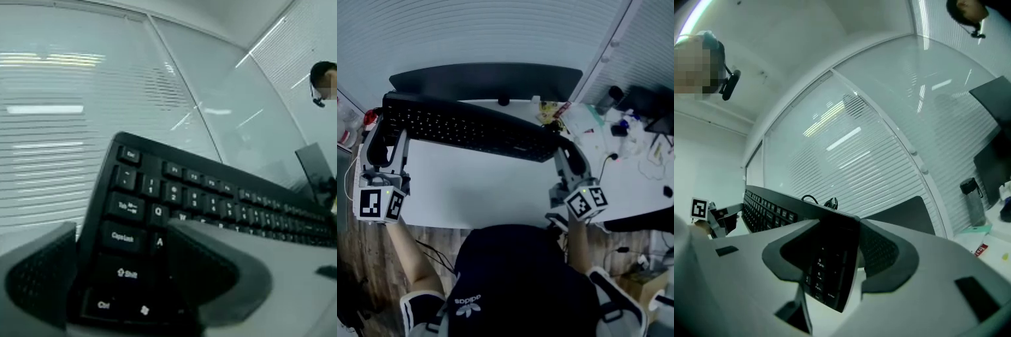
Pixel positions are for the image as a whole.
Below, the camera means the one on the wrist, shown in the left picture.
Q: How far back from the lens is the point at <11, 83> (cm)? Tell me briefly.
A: In camera coordinates, the point at <11, 83> has a depth of 39.3 centimetres.
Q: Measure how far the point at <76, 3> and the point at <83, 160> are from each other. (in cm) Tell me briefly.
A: The real-world distance between the point at <76, 3> and the point at <83, 160> is approximately 96.5 centimetres.
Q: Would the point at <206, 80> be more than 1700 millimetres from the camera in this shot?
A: no
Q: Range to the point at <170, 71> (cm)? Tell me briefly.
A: The point at <170, 71> is at a depth of 84.0 centimetres.
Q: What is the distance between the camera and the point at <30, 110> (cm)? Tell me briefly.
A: The point at <30, 110> is at a depth of 41.4 centimetres.
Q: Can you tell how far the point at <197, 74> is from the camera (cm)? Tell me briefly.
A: Measured from the camera, the point at <197, 74> is 93.9 centimetres away.
